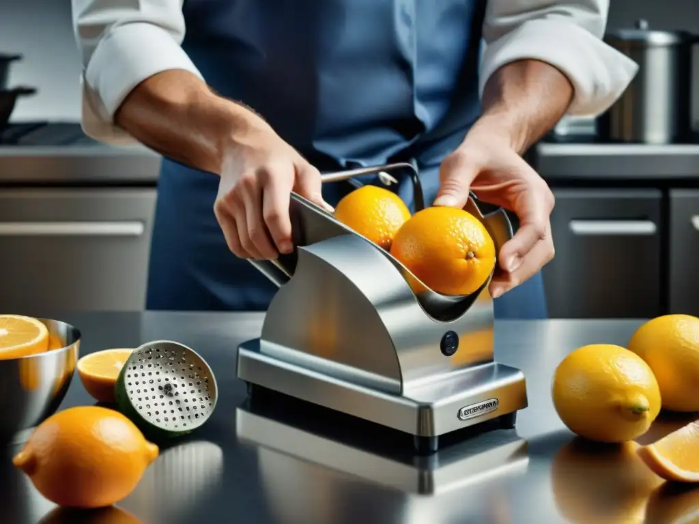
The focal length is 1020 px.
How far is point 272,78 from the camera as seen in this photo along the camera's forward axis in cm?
142

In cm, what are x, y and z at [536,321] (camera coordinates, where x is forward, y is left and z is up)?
(128, -23, -7)

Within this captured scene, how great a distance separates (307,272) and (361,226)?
0.07m

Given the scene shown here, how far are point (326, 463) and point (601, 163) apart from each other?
1.76 metres

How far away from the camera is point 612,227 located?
241 cm

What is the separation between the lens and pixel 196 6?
55.3 inches

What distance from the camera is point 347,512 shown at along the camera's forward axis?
0.69m

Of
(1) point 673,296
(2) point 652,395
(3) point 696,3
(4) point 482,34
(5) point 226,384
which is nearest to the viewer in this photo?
(2) point 652,395

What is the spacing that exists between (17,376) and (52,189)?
5.63 ft

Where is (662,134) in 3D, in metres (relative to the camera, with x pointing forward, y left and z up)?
(2.51, -0.77, 0.31)

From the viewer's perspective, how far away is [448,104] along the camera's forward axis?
148cm

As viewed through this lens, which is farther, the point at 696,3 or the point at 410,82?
the point at 696,3

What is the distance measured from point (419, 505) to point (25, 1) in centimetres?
267

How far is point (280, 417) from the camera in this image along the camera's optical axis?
890mm

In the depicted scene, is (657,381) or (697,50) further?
(697,50)

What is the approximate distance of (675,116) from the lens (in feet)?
8.34

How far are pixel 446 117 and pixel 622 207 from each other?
1.06 metres

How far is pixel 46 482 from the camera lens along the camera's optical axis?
2.24 ft

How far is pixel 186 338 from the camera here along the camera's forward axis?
117 centimetres

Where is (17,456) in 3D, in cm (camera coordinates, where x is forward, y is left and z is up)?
(69, 23, -13)

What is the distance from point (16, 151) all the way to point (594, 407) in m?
1.91

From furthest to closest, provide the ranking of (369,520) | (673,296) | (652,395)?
1. (673,296)
2. (652,395)
3. (369,520)

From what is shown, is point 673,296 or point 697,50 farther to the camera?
point 697,50
